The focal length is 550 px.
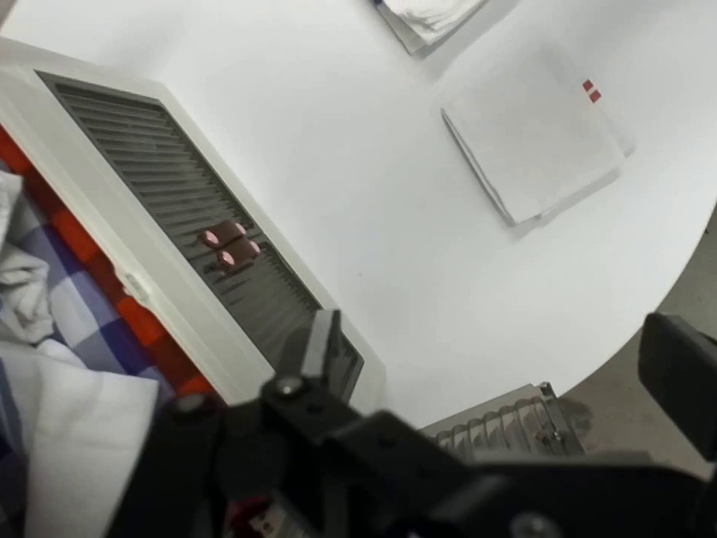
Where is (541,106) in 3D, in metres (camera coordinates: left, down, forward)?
(-0.212, -0.189, 0.628)

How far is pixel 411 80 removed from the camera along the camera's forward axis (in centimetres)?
65.5

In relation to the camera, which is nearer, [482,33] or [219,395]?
[219,395]

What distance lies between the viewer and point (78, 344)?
42.0 centimetres

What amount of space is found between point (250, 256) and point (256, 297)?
1.99 inches

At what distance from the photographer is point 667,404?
0.143 m

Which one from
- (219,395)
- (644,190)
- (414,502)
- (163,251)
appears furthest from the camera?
(644,190)

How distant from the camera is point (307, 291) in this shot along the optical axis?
66.5 centimetres

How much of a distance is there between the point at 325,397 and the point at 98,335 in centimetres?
35.5

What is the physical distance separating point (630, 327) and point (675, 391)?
58.1 centimetres

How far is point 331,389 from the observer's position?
12.4cm

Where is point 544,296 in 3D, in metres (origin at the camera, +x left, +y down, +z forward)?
(-0.233, 0.034, 0.673)

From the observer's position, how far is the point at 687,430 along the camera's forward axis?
0.133 m

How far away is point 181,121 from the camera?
2.255 feet

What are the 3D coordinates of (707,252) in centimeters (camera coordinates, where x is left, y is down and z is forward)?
(-90.4, -4.4, 137.5)

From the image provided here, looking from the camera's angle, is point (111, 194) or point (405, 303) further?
point (405, 303)

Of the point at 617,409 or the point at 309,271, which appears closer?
the point at 309,271

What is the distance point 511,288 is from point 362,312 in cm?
19.4

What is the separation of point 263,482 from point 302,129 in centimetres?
61.7

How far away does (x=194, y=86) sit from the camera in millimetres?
704

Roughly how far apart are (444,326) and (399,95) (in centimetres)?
29.4

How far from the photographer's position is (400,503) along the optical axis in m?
0.081

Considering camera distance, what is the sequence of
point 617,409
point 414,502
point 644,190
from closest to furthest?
1. point 414,502
2. point 644,190
3. point 617,409
